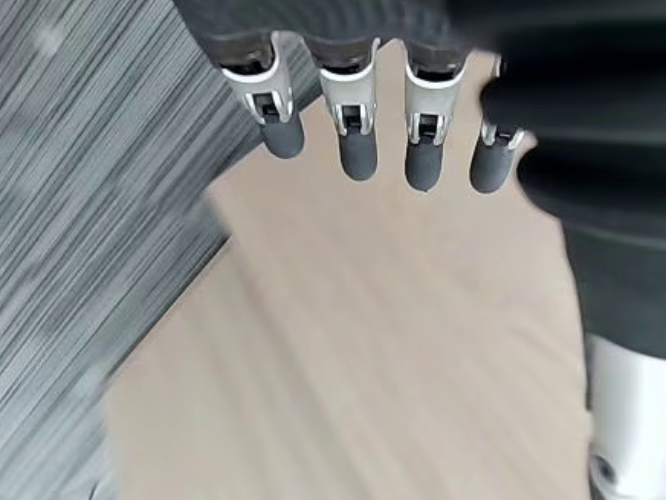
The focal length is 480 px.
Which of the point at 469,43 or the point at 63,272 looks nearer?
the point at 469,43

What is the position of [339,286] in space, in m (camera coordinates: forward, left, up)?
(0.635, -0.010, -0.049)

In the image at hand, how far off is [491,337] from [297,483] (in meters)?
0.295

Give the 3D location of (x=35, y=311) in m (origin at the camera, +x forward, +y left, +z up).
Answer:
(0.831, 0.472, -0.102)

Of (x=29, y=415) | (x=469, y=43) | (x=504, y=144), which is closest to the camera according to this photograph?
(x=469, y=43)

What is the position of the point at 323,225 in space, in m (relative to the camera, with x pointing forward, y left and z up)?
(0.709, 0.013, 0.035)

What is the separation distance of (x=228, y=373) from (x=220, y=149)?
13.43 inches

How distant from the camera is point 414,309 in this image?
21.47 inches

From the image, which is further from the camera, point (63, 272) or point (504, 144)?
point (63, 272)

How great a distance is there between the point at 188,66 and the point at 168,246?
0.297 meters

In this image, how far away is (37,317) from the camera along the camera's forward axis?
0.838 metres

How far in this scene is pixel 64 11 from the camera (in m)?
0.607

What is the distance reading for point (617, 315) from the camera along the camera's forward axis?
0.186ft

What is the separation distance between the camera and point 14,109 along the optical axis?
0.647 meters

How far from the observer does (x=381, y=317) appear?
0.573 m

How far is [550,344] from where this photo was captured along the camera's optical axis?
1.403 ft

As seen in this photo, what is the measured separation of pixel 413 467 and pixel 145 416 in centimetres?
52.2

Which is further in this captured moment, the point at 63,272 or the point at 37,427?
the point at 37,427

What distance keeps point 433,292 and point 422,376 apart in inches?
3.83

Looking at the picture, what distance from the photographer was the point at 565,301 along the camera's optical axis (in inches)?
17.14

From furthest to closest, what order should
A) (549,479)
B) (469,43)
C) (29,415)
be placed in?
(29,415) > (549,479) > (469,43)

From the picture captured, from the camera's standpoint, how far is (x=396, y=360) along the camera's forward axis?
535 mm

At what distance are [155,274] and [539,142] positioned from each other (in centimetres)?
87.5
